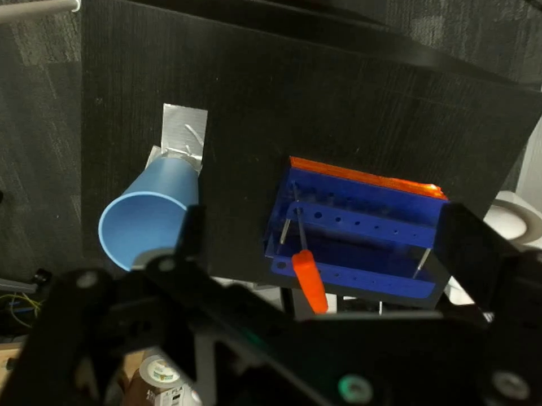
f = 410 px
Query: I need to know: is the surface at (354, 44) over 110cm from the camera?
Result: No.
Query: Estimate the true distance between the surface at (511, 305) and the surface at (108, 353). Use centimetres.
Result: 9.7cm.
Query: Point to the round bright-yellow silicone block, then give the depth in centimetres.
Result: Not in view.
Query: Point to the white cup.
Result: White cup not visible.
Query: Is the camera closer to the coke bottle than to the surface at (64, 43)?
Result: Can't see any coke bottle.
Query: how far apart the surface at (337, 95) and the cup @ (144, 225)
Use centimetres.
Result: 26.0cm.
